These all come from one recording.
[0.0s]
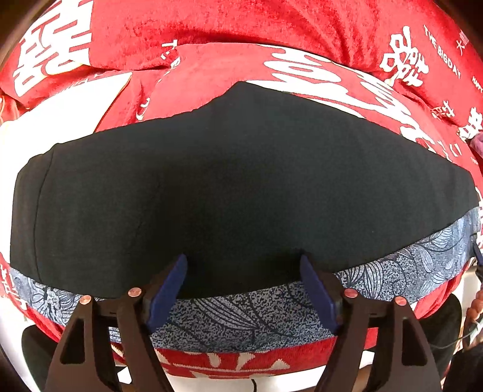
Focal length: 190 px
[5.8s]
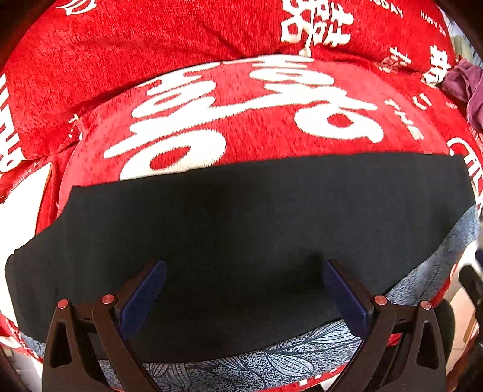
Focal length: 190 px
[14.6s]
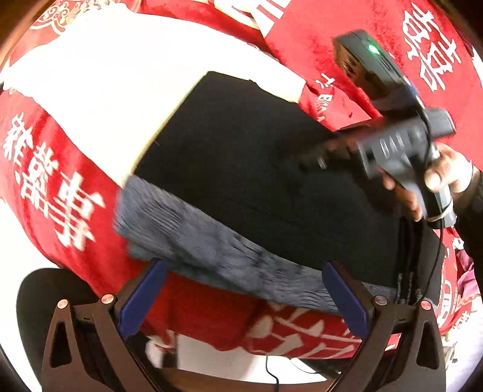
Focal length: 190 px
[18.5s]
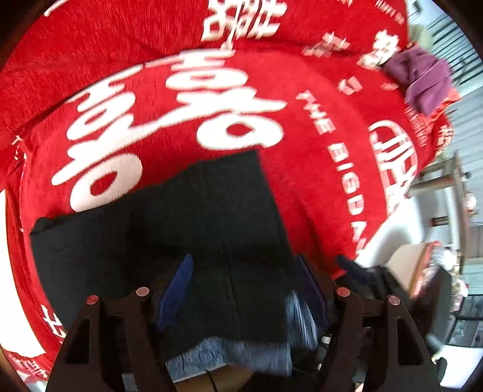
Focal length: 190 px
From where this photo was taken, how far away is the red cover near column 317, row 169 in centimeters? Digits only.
26.2
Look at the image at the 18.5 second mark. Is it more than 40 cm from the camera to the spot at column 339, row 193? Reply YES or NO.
NO
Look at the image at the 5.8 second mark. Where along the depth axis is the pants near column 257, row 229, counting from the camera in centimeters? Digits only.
12.1
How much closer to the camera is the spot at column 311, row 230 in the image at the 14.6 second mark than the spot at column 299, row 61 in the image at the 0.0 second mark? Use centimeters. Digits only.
11.6
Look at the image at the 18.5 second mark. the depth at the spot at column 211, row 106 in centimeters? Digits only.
24.8
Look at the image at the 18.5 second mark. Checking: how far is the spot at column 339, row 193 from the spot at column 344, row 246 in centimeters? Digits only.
8.6
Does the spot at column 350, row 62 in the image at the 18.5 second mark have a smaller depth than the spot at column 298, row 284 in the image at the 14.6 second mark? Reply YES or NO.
NO
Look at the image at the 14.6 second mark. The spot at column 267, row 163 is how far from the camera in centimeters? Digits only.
14.4
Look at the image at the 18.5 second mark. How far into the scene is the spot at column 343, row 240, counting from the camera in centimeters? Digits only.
26.2
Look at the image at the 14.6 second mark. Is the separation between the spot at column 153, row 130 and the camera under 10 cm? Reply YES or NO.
NO
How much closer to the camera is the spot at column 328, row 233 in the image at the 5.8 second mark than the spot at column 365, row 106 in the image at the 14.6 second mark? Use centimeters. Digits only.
23.0
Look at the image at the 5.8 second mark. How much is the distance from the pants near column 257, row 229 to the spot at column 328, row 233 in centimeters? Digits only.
4.9
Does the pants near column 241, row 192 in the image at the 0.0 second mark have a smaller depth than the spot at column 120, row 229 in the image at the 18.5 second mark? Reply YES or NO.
YES
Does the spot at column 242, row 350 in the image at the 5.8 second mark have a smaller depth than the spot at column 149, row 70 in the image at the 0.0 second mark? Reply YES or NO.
YES
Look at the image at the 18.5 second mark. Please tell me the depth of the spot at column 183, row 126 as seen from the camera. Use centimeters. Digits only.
23.2
